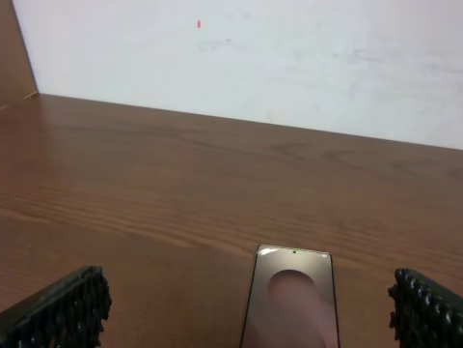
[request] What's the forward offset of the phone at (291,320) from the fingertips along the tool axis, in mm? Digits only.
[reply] 112
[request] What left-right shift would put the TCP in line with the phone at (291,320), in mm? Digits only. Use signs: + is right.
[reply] +30
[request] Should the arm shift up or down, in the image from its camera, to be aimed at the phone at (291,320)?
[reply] down
